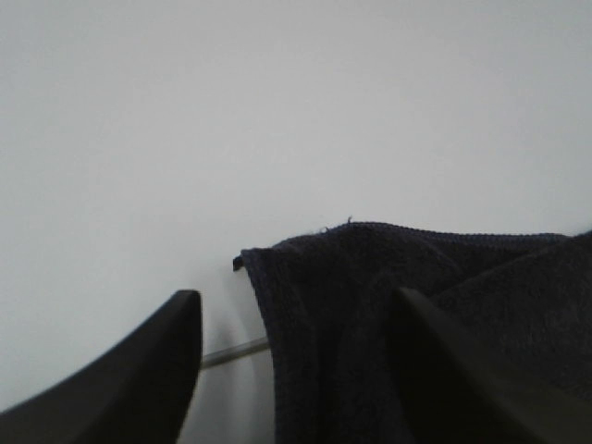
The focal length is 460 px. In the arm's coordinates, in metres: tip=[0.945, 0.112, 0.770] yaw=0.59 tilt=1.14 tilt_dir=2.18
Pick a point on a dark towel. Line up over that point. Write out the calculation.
Dark towel: at (519, 290)
Where the gripper would land: (295, 388)
Offset right in the image ≈ 0.087 m
Offset up in the image ≈ 0.039 m
Image right, in the arm's axes = (cos(yaw), sin(yaw)) = (cos(0.59), sin(0.59)) = (0.831, 0.556)
Image up, in the arm's axes = (-sin(yaw), cos(yaw)) = (-0.556, 0.831)
Move = offset right × image right + offset up × image up = 0.087 × (0.831, 0.556) + 0.039 × (-0.556, 0.831) = (0.051, 0.081) m
New position = tip + move = (0.945, 0.112) + (0.051, 0.081) = (0.996, 0.193) m
Distance to move = √(0.051² + 0.081²) = 0.096 m
Already lined up (within 0.02 m)? 0.096 ≥ 0.02, so no
